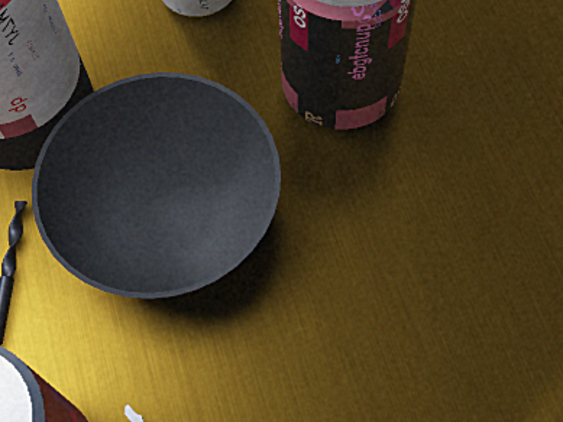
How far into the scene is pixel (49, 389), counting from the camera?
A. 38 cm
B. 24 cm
A.
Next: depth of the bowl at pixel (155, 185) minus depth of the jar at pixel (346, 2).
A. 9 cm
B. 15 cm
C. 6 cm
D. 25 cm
A.
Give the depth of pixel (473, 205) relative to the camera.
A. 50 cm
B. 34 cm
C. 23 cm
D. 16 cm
A.
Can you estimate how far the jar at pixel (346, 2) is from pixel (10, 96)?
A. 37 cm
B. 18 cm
B.
